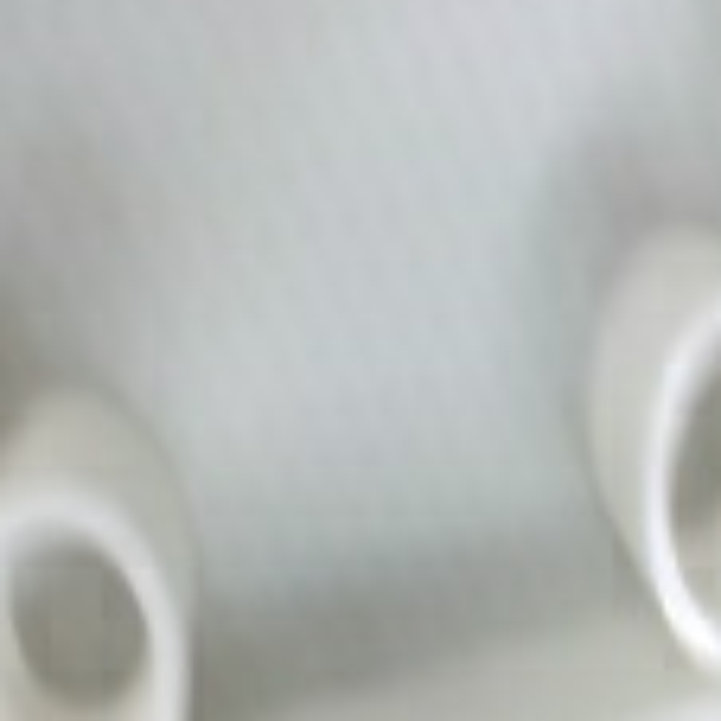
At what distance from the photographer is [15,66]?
6.15 inches

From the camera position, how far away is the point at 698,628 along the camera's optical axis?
152 mm

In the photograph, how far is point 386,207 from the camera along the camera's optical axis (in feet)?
0.540

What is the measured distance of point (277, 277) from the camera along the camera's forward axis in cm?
16.4

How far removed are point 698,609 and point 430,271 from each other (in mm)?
52

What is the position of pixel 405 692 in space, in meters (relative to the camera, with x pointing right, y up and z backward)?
(0.008, -0.033, -0.174)

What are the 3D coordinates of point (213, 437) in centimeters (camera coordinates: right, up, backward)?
(-2.4, -0.7, -16.6)

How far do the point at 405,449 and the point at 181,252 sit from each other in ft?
0.134

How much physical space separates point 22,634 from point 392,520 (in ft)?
0.200

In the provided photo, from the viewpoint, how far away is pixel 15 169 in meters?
0.158

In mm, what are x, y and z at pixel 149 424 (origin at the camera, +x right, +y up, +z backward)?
(-34, -6, -165)

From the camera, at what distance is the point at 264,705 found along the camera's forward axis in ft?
0.564

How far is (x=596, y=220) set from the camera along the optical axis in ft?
0.553

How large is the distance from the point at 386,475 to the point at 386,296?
0.057 ft

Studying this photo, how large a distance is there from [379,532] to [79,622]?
50mm

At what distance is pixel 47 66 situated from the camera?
157 millimetres

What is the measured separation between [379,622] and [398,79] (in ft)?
0.170

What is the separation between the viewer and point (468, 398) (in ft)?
0.558
